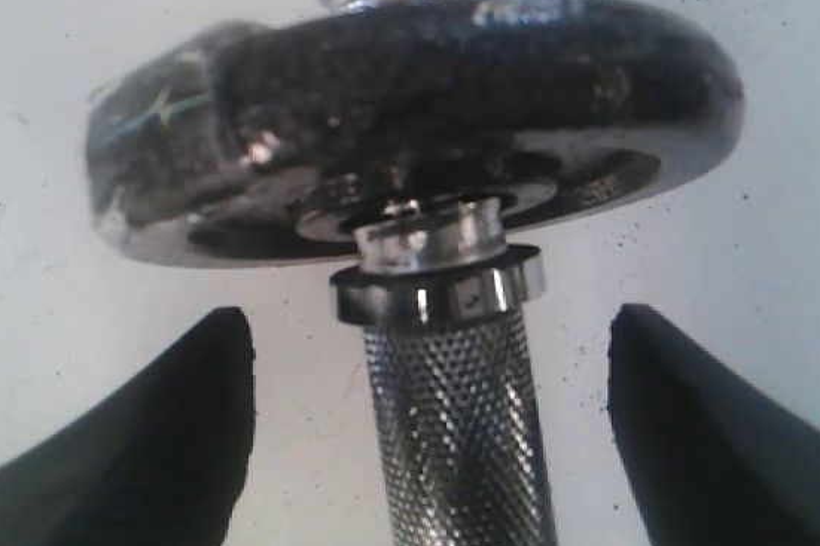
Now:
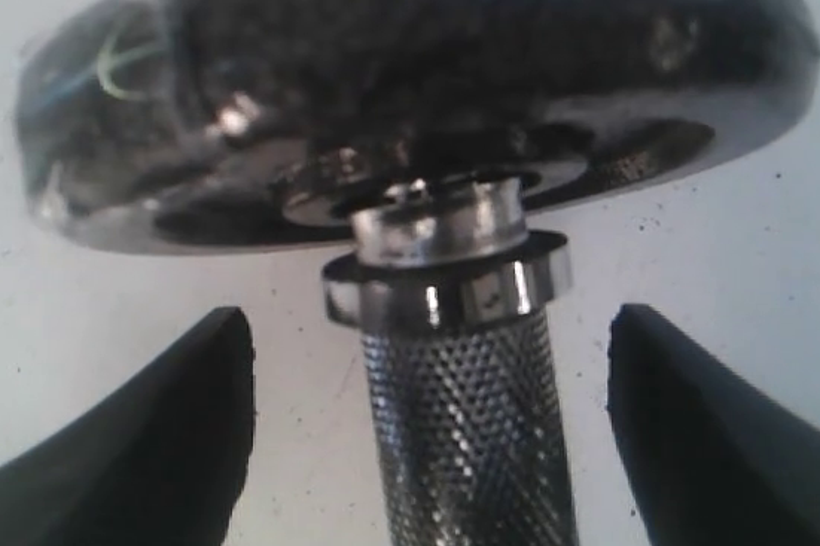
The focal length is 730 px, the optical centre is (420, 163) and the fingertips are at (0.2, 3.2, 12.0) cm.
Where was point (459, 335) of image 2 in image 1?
[445, 331]
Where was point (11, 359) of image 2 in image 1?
[51, 363]
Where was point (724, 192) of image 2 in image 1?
[694, 212]
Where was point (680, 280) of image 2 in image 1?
[657, 291]
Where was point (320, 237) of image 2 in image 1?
[328, 252]
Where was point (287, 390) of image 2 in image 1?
[297, 393]
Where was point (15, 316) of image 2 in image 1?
[56, 324]
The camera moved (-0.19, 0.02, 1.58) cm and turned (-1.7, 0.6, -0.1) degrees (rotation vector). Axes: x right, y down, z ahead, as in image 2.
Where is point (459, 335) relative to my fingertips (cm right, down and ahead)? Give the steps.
Same point in image 1: (445, 331)
Lens distortion: small
Corrected for the turn = (445, 331) rotated by (1.7, -0.6, 0.1) degrees = (437, 308)
Disparity in y = 308 - 335 = -27 px
Pixels from centre = 308 - 163 = 145 px
Depth = (focal length · move down - pixels from centre · move ahead) / disparity = (730 · 0.02 - 145 · 1.58) / (-27) = (14.6 - 229.1) / (-27) = -214.5 / (-27) = 7.9 cm
Right of the camera = (x - centre x) · depth / focal length = (459 - 420) · 7.9 / 730 = 0.4 cm
Down from the camera = (y - centre y) · depth / focal length = (335 - 163) · 7.9 / 730 = 1.9 cm
From the fingertips = (right, down, depth) - fingertips = (0.4, 1.9, 7.9) - (0.2, 3.2, 12.0) = (0.2, -1.3, -4.1) cm
Between the fingers? no
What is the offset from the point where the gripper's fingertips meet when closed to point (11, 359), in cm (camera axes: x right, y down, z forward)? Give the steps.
Same point in image 1: (51, 363)
Lens distortion: small
Corrected for the turn = (51, 363) rotated by (1.7, -0.6, 0.1) degrees = (44, 340)
Disparity in x = 44 - 11 = 33 px
Pixels from centre = 44 - 420 = -376 px
Depth = (focal length · move right - pixels from centre · move ahead) / disparity = (730 · (-0.19) - (-376) · 1.58) / 33 = (-138.7 - (-594.08)) / 33 = 455.38 / 33 = 13.8 cm
Right of the camera = (x - centre x) · depth / focal length = (11 - 420) · 13.8 / 730 = -7.7 cm
Down from the camera = (y - centre y) · depth / focal length = (359 - 163) · 13.8 / 730 = 3.7 cm
From the fingertips = (right, down, depth) - fingertips = (-7.7, 3.7, 13.8) - (0.2, 3.2, 12.0) = (-7.9, 0.5, 1.8) cm
Between the fingers? no
